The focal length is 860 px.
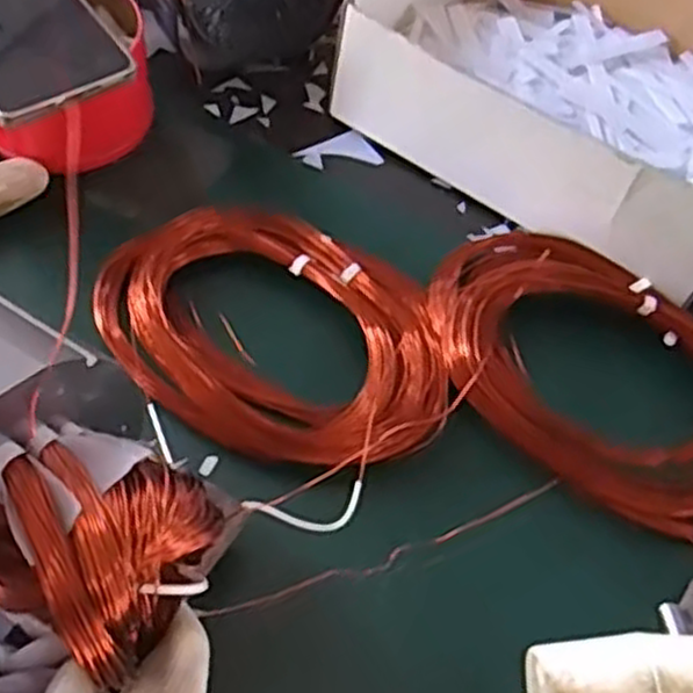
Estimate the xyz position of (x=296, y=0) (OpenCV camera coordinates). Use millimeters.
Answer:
(-34, -230, 573)

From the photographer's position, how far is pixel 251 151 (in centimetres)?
52.5

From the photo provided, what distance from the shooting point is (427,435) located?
406 mm

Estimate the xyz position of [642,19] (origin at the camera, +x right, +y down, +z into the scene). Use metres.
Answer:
(0.189, -0.210, 0.569)

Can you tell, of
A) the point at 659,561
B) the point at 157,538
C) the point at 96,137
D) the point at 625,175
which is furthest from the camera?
the point at 96,137

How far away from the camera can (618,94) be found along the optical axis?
0.527 m

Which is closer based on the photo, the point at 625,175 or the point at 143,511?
the point at 143,511

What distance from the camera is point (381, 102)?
0.513 m

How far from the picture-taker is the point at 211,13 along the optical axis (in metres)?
0.541

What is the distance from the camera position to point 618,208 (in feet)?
1.496

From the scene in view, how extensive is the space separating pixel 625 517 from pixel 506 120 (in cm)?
20.8

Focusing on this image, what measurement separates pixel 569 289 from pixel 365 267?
106 millimetres

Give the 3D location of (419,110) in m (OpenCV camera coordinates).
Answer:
(0.041, -0.134, 0.494)

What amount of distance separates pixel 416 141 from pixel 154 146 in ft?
0.520

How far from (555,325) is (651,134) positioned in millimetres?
135

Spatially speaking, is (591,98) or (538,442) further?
(591,98)

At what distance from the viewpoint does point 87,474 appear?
0.208 metres

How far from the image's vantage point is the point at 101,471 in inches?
8.31

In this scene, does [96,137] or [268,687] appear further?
[96,137]

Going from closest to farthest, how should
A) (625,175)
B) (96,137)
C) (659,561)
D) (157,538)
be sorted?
(157,538), (659,561), (625,175), (96,137)

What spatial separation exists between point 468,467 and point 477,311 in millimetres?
88

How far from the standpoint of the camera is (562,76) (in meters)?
0.527

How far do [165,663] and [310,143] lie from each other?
35.9cm
